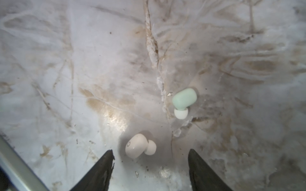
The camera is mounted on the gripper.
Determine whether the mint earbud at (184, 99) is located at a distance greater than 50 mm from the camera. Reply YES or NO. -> YES.
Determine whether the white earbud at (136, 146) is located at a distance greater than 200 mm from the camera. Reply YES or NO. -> NO.
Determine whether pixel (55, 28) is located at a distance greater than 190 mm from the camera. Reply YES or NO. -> NO.
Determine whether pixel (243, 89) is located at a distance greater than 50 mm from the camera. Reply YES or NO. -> YES.
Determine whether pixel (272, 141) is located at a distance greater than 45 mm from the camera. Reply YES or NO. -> YES.
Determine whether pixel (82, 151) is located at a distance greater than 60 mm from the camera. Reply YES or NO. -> YES.
